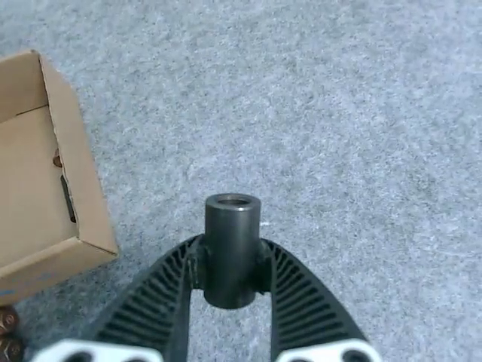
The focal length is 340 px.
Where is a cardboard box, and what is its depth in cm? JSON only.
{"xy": [28, 237], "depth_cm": 24.1}
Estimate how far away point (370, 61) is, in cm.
27.0
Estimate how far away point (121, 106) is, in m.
0.278
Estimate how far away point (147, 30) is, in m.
0.305
